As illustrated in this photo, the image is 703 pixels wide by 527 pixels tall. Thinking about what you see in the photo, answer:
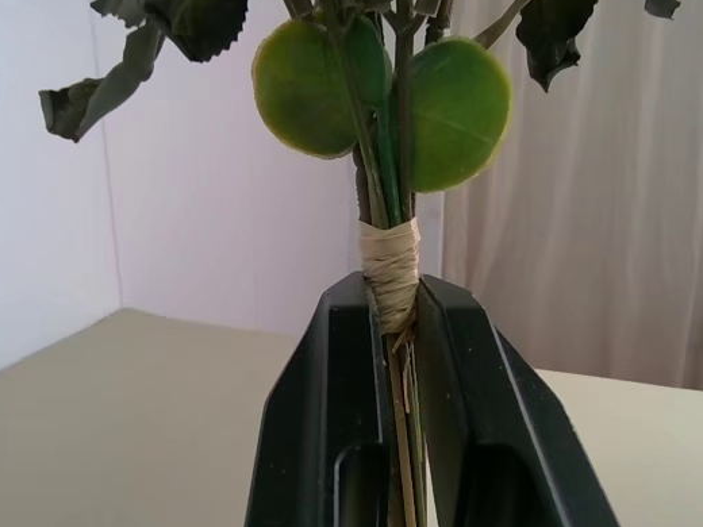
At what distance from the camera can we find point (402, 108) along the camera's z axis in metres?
0.091

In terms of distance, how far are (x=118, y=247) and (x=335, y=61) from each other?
2.417 ft

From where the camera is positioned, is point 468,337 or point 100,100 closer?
point 468,337

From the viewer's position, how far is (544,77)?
0.118m

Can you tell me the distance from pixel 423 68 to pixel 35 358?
25.81 inches

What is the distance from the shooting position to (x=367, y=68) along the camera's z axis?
0.090 m

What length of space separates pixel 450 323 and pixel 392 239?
2.1cm

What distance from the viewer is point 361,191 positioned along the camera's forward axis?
9.6cm

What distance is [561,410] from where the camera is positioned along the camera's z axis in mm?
67

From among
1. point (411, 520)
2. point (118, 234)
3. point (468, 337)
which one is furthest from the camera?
point (118, 234)

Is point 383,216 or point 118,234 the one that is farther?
point 118,234

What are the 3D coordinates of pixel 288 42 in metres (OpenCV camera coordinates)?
(-0.011, -0.039, 0.092)

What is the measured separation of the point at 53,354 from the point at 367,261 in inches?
25.23

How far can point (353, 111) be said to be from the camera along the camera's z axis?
91mm

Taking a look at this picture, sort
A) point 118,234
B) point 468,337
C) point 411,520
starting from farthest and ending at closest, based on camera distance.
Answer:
point 118,234, point 411,520, point 468,337

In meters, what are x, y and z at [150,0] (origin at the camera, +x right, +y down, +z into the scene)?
(-0.038, -0.050, 0.099)

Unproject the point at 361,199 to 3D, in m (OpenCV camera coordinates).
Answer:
(0.002, -0.012, 0.096)

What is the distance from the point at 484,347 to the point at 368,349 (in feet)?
0.052

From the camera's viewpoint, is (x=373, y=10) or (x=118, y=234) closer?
(x=373, y=10)

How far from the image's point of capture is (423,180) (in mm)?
94

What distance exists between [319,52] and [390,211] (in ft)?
0.098

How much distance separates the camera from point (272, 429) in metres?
0.065

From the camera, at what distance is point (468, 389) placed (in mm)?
67
